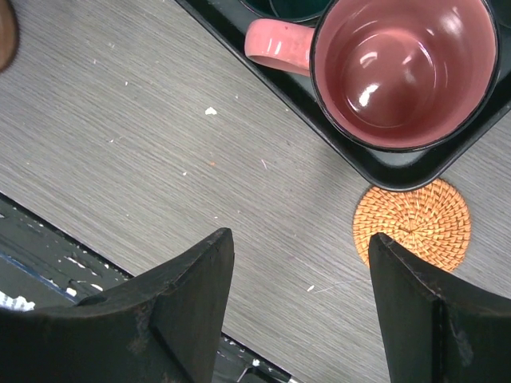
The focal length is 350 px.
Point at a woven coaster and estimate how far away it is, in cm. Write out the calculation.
Position in the image: (412, 223)
Endpoints: (353, 219), (470, 226)
Size in the image = sqrt((470 - 353)^2 + (226 - 219)^2) = 117 px
Actual size ≈ 9.6 cm
Distance from the camera = focal length * actual size / size in the image = 350 * 9.6 / 117 = 28.7 cm
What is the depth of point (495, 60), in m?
0.154
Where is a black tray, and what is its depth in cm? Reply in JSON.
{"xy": [500, 104], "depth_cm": 24.7}
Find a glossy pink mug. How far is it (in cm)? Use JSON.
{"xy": [403, 69], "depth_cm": 26.4}
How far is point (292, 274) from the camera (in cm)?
32.7
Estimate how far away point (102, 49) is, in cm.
30.5
